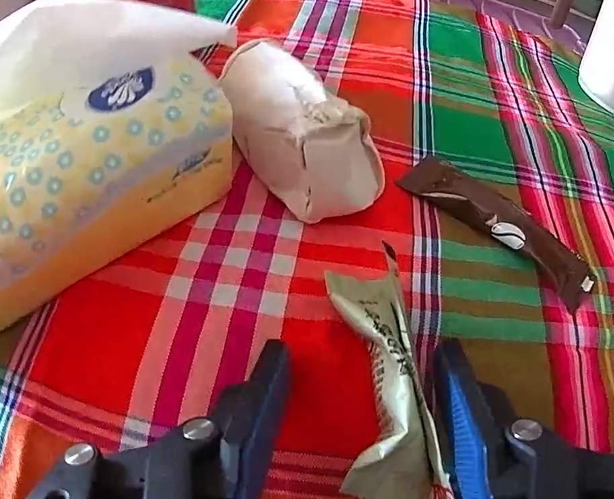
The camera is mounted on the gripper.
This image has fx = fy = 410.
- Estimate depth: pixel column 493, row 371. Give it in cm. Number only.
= 12.3
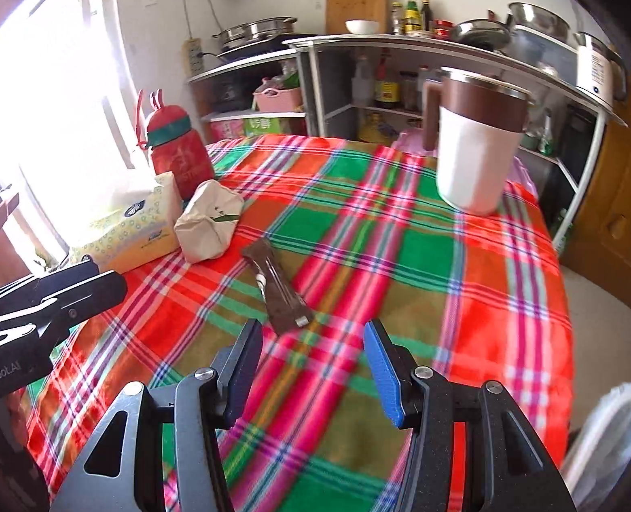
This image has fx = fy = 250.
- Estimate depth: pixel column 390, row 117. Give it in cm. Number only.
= 99.3
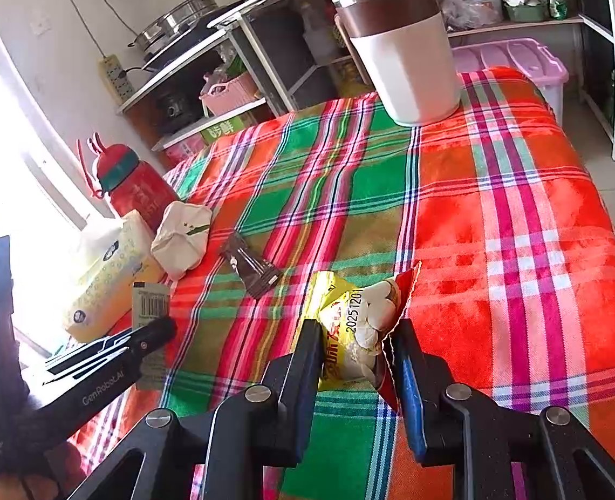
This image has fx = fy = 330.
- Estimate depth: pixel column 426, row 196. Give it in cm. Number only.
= 20.8
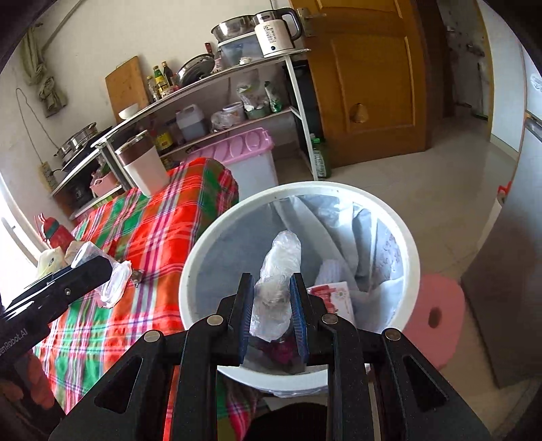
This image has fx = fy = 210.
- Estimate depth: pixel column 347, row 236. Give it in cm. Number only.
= 26.8
